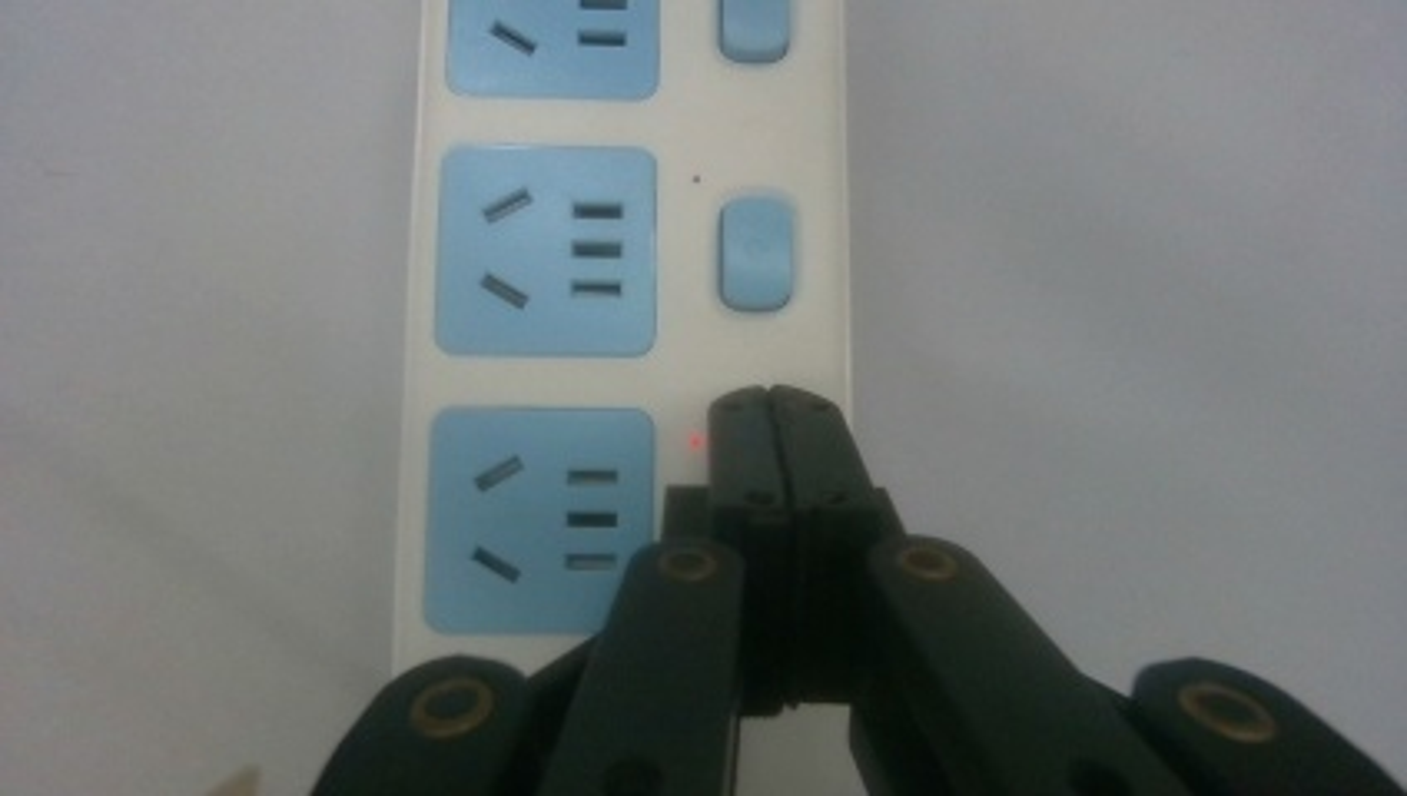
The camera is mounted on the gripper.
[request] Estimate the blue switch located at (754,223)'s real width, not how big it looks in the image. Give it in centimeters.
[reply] Just about 1.1 cm.
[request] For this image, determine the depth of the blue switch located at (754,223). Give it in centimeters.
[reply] Roughly 11.4 cm.
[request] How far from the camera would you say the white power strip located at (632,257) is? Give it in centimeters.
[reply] Looks like 11.4 cm.
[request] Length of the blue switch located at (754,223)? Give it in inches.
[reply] It's 0.7 in long.
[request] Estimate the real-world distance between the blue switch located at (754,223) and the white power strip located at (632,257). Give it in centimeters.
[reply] 2.0 cm or so.
